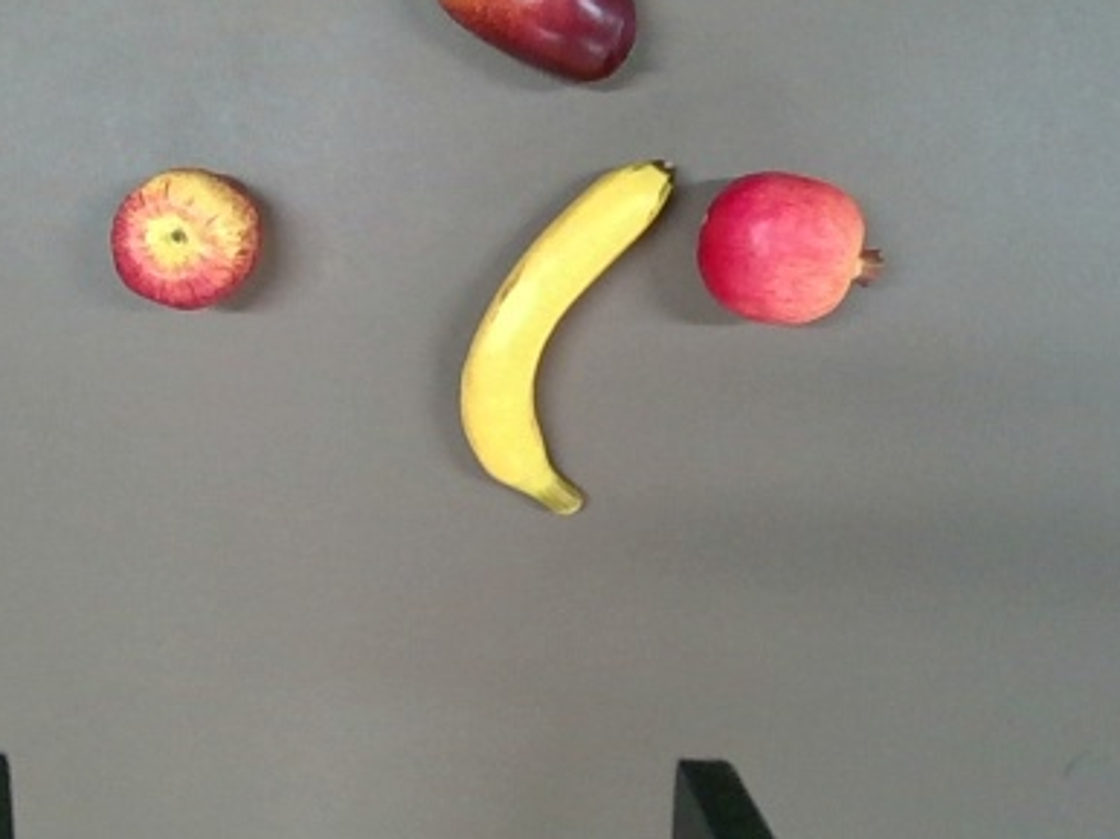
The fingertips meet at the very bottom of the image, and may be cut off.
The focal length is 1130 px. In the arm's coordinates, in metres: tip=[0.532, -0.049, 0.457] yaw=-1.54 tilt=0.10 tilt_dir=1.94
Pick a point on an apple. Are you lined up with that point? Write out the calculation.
Apple: pixel (187, 227)
Spot straight below the gripper: (468, 413)
Error right in the picture ≈ -0.136 m
Error up in the picture ≈ 0.097 m
Picture right, in the arm's axes = (cos(yaw), sin(yaw)) = (cos(-1.54), sin(-1.54)) = (0.031, -1.000)
Picture up, in the arm's axes = (-sin(yaw), cos(yaw)) = (1.000, 0.031)
Move = error right · picture right + error up · picture up = -0.136 · (0.031, -1.000) + 0.097 · (1.000, 0.031) = (0.093, 0.139) m
Target = tip + move = (0.532, -0.049) + (0.093, 0.139) = (0.625, 0.090) m
Length of the move = √(0.093² + 0.139²) = 0.167 m
Lined up (within 0.02 m)? 0.167 ≥ 0.02, so no
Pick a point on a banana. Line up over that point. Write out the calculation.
Banana: pixel (613, 213)
Spot straight below the gripper: (468, 413)
Error right in the picture ≈ 0.074 m
Error up in the picture ≈ 0.101 m
Picture right, in the arm's axes = (cos(yaw), sin(yaw)) = (cos(-1.54), sin(-1.54)) = (0.031, -1.000)
Picture up, in the arm's axes = (-sin(yaw), cos(yaw)) = (1.000, 0.031)
Move = error right · picture right + error up · picture up = 0.074 · (0.031, -1.000) + 0.101 · (1.000, 0.031) = (0.103, -0.071) m
Target = tip + move = (0.532, -0.049) + (0.103, -0.071) = (0.635, -0.120) m
Length of the move = √(0.103² + (-0.071)²) = 0.125 m
Lined up before the move (within 0.02 m)? 0.125 ≥ 0.02, so no
